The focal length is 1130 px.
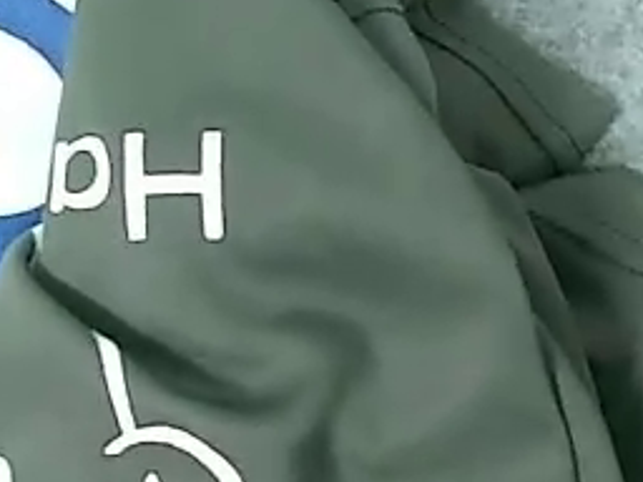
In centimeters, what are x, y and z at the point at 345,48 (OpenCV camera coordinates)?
(0.4, -3.3, 20.4)

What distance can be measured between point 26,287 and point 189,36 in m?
0.05

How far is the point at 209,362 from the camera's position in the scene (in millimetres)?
205

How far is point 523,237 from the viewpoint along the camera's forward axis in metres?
0.23

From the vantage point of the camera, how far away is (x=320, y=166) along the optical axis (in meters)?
0.20

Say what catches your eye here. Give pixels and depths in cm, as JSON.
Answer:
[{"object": "grey shirt", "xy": [317, 340], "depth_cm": 20.6}]

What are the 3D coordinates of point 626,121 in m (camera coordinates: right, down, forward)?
(0.070, -0.028, 0.257)

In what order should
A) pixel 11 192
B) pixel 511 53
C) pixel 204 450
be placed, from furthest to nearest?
pixel 511 53, pixel 11 192, pixel 204 450

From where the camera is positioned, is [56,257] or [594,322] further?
[594,322]

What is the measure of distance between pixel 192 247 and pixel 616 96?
4.35 inches

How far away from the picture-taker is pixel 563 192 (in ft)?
0.81

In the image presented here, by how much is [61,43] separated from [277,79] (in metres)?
0.05

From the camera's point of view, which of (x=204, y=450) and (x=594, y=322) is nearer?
(x=204, y=450)

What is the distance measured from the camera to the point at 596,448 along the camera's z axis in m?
0.22

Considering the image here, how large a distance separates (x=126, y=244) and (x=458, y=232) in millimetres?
58

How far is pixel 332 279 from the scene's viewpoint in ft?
0.68

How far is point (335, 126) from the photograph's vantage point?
20.3 centimetres

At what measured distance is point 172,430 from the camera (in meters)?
0.20
